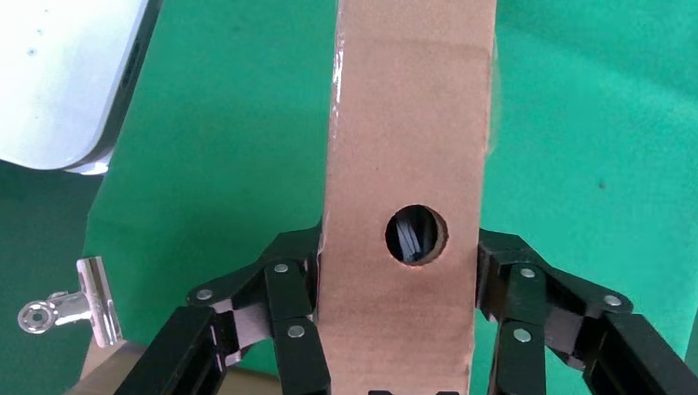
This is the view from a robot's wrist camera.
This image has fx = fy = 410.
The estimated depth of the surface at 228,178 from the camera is 381 millimetres.
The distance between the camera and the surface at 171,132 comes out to 381 millimetres.
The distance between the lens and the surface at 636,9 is 401 millimetres.
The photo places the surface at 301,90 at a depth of 383 millimetres.
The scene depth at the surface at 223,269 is 379 millimetres.
